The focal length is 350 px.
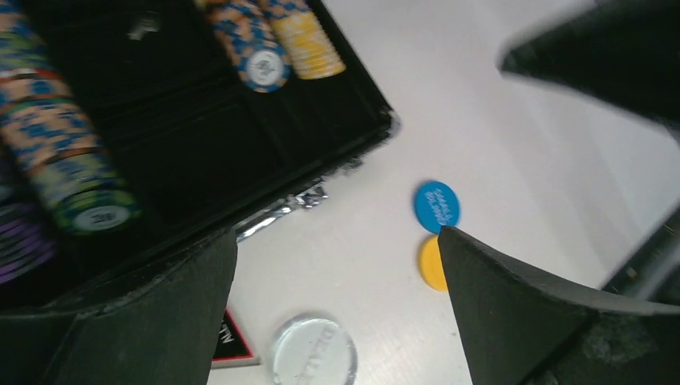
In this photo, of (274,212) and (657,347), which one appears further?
(274,212)

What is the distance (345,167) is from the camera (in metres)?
0.262

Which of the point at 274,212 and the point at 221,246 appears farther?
the point at 274,212

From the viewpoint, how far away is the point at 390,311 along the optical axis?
11.26 inches

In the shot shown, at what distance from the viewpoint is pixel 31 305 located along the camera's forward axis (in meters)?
0.178

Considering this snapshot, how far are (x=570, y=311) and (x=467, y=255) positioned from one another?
0.053 meters

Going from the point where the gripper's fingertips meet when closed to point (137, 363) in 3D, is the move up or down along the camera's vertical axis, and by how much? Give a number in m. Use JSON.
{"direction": "down", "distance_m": 0.020}

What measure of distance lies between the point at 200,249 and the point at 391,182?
0.226 meters

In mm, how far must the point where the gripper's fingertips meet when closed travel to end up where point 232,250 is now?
45

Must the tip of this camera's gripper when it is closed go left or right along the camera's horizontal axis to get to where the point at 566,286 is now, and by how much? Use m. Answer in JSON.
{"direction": "right", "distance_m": 0.056}

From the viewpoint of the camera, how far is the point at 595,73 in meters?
0.123

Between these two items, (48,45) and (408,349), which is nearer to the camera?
(48,45)

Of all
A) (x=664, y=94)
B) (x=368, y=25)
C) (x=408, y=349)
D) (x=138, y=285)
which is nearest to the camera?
(x=138, y=285)

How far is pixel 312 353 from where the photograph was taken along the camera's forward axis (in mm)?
253

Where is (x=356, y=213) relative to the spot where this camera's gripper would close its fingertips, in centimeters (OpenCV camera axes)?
(1.4, -0.1, 14.7)

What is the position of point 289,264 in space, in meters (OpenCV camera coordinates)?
(-0.041, 0.054, 0.265)

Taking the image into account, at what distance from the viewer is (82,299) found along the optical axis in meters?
0.075

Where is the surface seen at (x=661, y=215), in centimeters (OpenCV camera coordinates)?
(43.8, 2.9, 46.7)

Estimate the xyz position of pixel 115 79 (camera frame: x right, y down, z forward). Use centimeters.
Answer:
(-16.2, -8.2, 24.5)

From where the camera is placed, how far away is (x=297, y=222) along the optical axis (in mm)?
276

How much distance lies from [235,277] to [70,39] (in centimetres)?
20.4

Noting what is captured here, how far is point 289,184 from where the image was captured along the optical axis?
0.239m

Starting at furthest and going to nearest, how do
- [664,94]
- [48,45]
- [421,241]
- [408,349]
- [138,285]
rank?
1. [421,241]
2. [408,349]
3. [48,45]
4. [664,94]
5. [138,285]

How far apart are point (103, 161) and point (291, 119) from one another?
137 mm

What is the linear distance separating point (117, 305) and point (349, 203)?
0.233 m

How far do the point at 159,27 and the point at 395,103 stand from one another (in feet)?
0.699

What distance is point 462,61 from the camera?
0.393m
